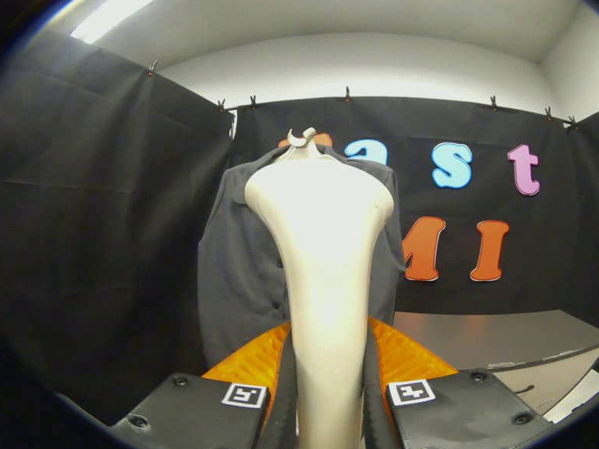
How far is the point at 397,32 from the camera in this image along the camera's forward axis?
1427mm

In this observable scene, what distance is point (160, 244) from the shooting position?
939 millimetres

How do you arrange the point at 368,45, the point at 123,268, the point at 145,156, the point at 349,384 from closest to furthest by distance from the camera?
the point at 349,384, the point at 123,268, the point at 145,156, the point at 368,45

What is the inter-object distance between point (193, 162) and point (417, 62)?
1.737m

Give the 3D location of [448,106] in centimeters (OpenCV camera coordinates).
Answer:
(76.1, -71.7, 102.5)

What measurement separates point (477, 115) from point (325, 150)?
107.6 cm

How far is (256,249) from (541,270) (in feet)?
4.278

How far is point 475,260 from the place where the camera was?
3.074 ft

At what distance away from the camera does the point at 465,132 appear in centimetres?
98.5

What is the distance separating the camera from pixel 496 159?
0.916 meters

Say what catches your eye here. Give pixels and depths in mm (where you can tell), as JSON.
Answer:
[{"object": "shirt", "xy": [238, 268], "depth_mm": 516}, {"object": "garment steamer", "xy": [325, 268], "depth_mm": 115}, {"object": "grey table", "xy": [509, 338], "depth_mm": 354}, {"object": "pale hanger", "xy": [301, 136]}]

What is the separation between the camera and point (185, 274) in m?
1.069

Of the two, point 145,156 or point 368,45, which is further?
point 368,45

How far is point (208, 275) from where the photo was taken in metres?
0.524

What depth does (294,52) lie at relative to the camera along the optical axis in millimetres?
1671

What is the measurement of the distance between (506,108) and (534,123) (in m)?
0.199

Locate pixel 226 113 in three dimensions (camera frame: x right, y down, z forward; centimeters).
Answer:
(-49.7, -81.1, 145.2)

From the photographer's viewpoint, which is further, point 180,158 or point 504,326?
point 180,158
